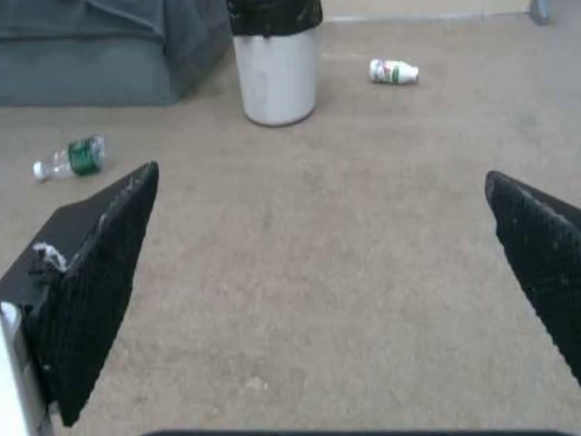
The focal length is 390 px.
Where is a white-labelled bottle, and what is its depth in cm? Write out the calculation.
Position in the image: (393, 71)
Edges: (368, 70), (418, 74)
Size in the image = sqrt((418 - 368)^2 + (74 - 70)^2) = 50 px
Physical size: about 14.2 cm
Depth = focal length * physical size / size in the image = 390 * 14.2 / 50 = 110.8 cm
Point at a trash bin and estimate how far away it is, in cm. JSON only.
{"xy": [278, 49], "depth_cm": 93.0}
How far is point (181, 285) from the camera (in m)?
0.64
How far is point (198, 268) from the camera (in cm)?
66.3
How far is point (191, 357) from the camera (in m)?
0.54
